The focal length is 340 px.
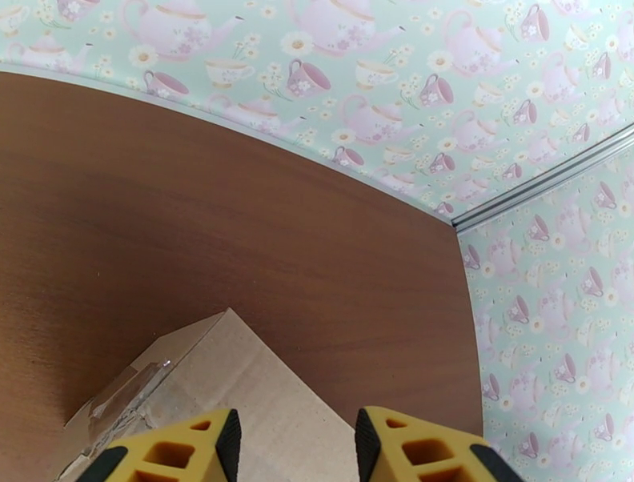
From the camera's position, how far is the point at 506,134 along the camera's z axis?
20.37 inches

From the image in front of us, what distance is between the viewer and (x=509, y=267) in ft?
2.282

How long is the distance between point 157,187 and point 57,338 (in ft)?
0.609

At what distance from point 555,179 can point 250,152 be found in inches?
25.97

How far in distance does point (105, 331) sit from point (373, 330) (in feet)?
1.111

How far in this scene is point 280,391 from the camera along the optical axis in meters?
0.152

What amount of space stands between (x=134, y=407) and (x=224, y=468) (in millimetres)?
66

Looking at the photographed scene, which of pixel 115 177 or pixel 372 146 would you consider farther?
pixel 372 146

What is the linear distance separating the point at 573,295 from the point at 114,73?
907mm

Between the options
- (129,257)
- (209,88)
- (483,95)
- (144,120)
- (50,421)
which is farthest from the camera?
(483,95)

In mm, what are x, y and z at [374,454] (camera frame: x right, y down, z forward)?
(15, 51, 69)

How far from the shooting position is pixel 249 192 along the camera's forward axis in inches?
15.72

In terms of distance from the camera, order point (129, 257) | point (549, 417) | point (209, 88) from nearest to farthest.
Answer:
point (129, 257), point (209, 88), point (549, 417)

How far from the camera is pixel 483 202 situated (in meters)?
0.748

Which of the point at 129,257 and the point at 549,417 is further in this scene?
the point at 549,417

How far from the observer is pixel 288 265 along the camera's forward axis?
0.398 meters

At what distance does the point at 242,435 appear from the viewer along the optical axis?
0.424 feet

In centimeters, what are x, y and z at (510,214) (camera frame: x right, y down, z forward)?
(47.1, -6.6, 71.7)

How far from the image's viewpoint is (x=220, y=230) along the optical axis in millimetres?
355

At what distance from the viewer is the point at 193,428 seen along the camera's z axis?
0.071 metres

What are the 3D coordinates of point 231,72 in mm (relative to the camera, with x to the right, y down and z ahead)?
(-105, -213, 376)

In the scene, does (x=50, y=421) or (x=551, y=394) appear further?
(x=551, y=394)

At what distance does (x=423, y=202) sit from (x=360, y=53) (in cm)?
42.5
